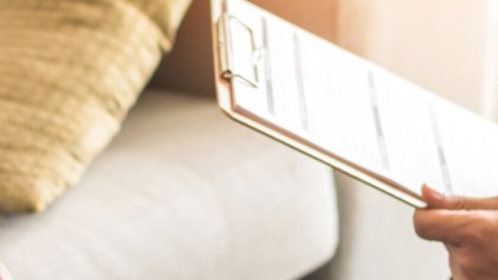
What is the true 3D distance from the spot at pixel (x=31, y=140) to the metal clip on clipboard at pixel (x=241, y=52) (meters)? Just the number.
0.58

between the spot at pixel (x=96, y=177) and the metal clip on clipboard which is further from camera
spot at pixel (x=96, y=177)

please estimate depth for the spot at pixel (x=31, y=140)
[meters] Just the number.
3.42

Need depth of the spot at pixel (x=124, y=80) from the camera. [meters] Just the number.
3.58

